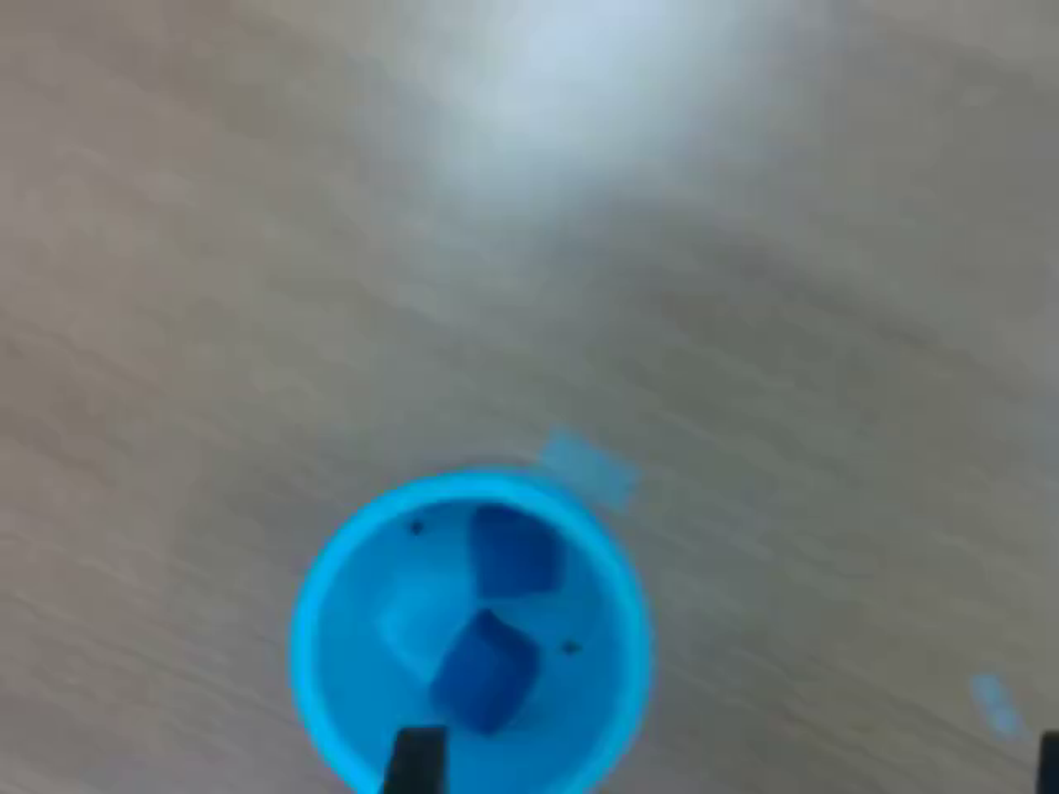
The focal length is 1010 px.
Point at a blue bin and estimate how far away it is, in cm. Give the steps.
Pixel: (340, 571)
Edge pixels: (293, 614), (647, 614)
Span in pixels = 647 - 293 = 354 px
Real span ≈ 9.6 cm
Distance = focal length * real span / span in pixels = 1010 * 9.6 / 354 = 27.4 cm
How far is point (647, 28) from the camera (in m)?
0.32
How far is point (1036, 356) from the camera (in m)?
0.33
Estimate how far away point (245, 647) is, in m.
0.36
